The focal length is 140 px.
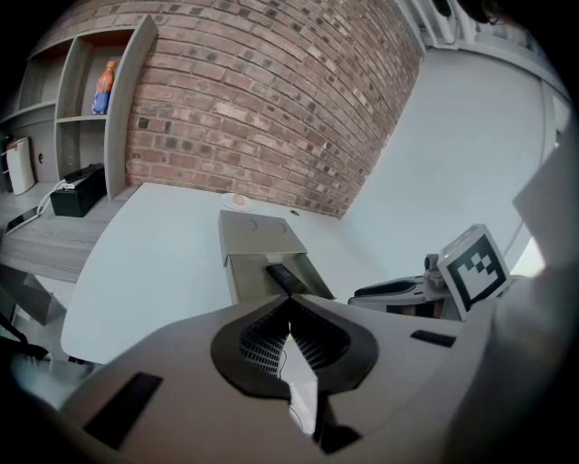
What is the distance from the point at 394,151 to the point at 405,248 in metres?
0.696

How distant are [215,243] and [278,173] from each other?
1.500ft

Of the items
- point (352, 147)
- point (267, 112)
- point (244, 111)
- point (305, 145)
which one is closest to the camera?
point (244, 111)

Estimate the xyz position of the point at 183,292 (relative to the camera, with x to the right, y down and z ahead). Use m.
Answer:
(-0.198, 0.116, 0.207)

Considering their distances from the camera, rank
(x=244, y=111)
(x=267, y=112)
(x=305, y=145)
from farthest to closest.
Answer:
(x=305, y=145) → (x=267, y=112) → (x=244, y=111)

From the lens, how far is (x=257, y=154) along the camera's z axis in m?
0.541

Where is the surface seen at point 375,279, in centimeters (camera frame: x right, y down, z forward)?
(43.8, 24.7, 59.7)

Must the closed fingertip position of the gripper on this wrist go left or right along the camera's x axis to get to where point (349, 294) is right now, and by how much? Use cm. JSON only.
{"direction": "right", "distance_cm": 20.3}

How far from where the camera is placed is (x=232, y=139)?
45.8cm

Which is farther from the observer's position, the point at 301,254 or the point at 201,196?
the point at 201,196

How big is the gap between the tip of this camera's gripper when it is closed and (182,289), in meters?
0.240

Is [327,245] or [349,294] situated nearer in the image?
[349,294]

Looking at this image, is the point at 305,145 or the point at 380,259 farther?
the point at 380,259

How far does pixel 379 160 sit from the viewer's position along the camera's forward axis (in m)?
0.865

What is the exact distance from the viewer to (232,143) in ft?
1.542

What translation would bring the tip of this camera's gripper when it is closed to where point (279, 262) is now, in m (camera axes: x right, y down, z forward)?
(-0.034, 0.036, 0.265)

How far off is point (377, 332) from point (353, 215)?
1127mm

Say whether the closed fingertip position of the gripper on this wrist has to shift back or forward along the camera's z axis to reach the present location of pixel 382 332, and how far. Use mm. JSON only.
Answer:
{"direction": "back", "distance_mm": 64}

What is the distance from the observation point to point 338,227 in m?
0.961

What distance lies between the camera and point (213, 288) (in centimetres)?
24.7

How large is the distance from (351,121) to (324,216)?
0.634 meters

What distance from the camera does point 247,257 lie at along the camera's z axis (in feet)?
1.034

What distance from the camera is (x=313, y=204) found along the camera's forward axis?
88.3cm

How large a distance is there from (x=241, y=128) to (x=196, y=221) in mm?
390

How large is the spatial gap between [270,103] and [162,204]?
54.5cm

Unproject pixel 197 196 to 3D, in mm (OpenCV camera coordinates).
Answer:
(-364, -138, 482)

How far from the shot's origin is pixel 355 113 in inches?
22.62
